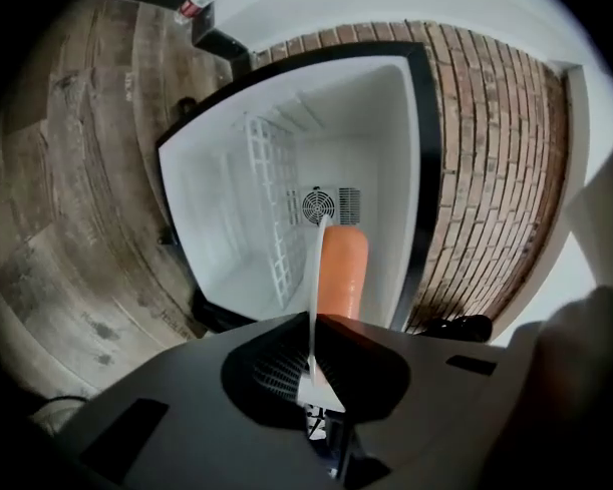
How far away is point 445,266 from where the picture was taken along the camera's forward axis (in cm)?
52.8

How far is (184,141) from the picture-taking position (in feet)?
0.626

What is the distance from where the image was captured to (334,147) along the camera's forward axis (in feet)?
0.963

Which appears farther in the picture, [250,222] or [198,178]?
[250,222]

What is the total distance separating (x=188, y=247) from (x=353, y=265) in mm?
358

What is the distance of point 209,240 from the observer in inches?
13.58

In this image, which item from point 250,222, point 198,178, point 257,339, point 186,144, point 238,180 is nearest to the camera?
point 257,339

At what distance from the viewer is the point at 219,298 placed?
34.1 cm

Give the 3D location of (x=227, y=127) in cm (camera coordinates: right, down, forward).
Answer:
(-13.0, -19.1, 19.1)

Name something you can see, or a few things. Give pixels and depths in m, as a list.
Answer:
- open fridge (228, 187): 0.377 m

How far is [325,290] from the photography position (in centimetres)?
11.8

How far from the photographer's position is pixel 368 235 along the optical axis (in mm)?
356

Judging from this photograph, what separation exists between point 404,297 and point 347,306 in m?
0.095

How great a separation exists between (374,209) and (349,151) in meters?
0.144

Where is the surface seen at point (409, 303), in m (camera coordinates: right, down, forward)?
(0.130, 0.075, 0.163)

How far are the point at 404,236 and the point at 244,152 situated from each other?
1.304 feet

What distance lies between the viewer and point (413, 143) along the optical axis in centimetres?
9.9

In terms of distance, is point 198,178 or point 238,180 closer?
point 198,178
